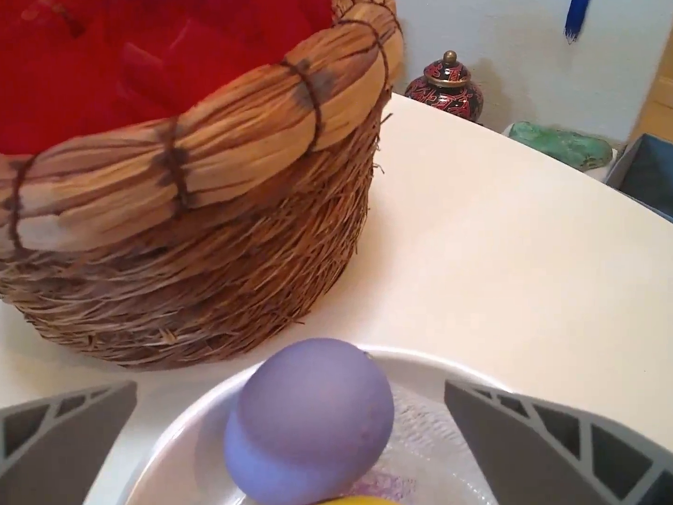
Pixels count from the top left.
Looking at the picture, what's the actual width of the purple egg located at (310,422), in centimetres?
That'd be about 5.1 centimetres.

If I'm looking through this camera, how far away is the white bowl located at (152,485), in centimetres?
12.2 centimetres, roughly.

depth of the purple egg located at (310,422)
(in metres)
Looks like 0.112 metres.

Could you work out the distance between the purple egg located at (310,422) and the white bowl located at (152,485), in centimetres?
roughly 5.0 centimetres

